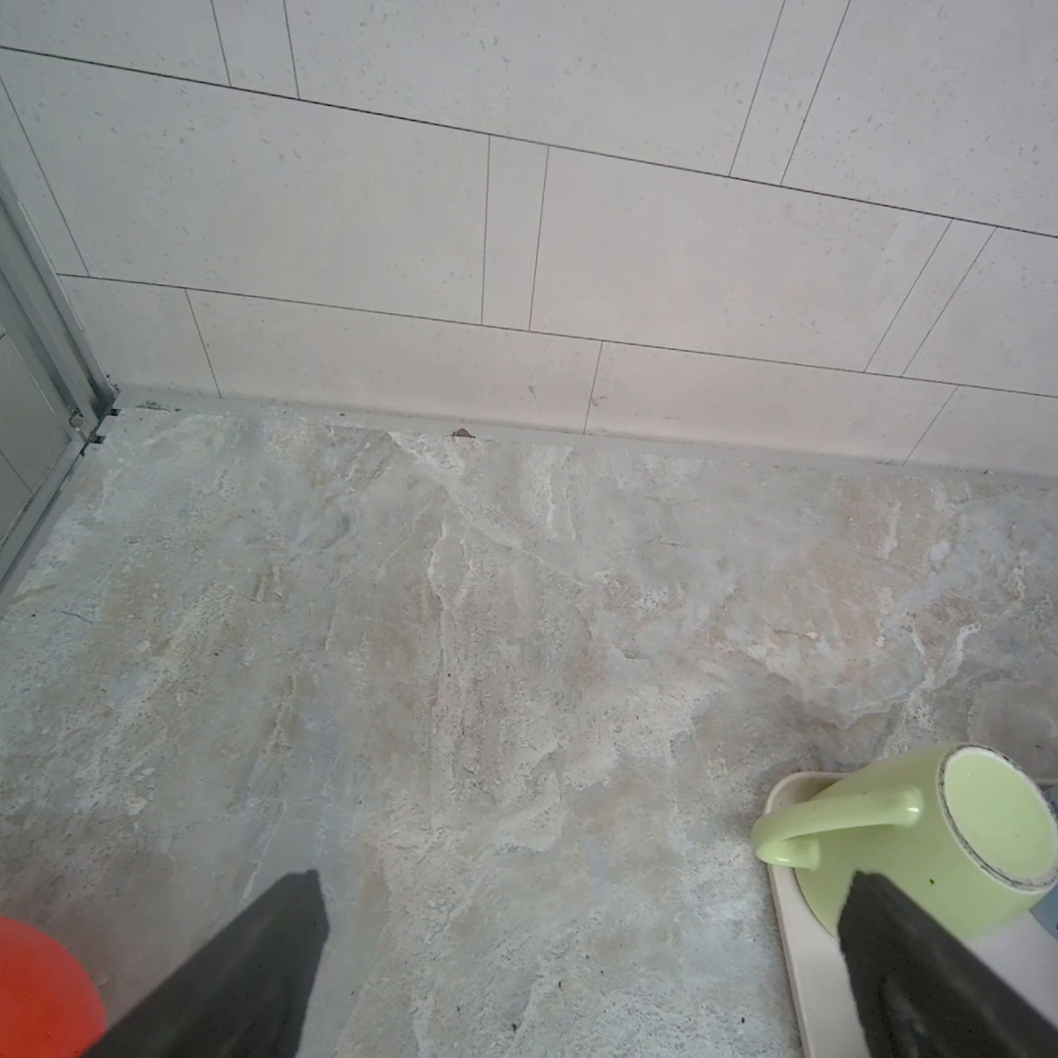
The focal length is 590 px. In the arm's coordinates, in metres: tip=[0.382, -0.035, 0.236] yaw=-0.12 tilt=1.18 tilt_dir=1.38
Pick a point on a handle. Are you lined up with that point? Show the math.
Handle: pixel (783, 835)
Where the gripper would land if lowered straight down: (490, 1037)
Offset right in the image ≈ 0.135 m
Offset up in the image ≈ 0.071 m
Image right, in the arm's axes = (cos(yaw), sin(yaw)) = (cos(-0.12), sin(-0.12)) = (0.993, -0.120)
Image up, in the arm's axes = (-sin(yaw), cos(yaw)) = (0.120, 0.993)
Move = offset right × image right + offset up × image up = 0.135 × (0.993, -0.120) + 0.071 × (0.120, 0.993) = (0.143, 0.054) m
Goal = tip + move = (0.382, -0.035) + (0.143, 0.054) = (0.525, 0.019) m
Length of the move = √(0.143² + 0.054²) = 0.153 m
Lined up (within 0.02 m)? 0.153 ≥ 0.02, so no
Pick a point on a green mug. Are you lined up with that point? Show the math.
Green mug: pixel (942, 817)
Where the gripper would land if lowered straight down: (490, 1037)
Offset right in the image ≈ 0.177 m
Offset up in the image ≈ 0.061 m
Image right, in the arm's axes = (cos(yaw), sin(yaw)) = (cos(-0.12), sin(-0.12)) = (0.993, -0.120)
Image up, in the arm's axes = (-sin(yaw), cos(yaw)) = (0.120, 0.993)
Move = offset right × image right + offset up × image up = 0.177 × (0.993, -0.120) + 0.061 × (0.120, 0.993) = (0.183, 0.039) m
Goal = tip + move = (0.382, -0.035) + (0.183, 0.039) = (0.565, 0.004) m
Length of the move = √(0.183² + 0.039²) = 0.187 m
Lined up (within 0.02 m)? 0.187 ≥ 0.02, so no
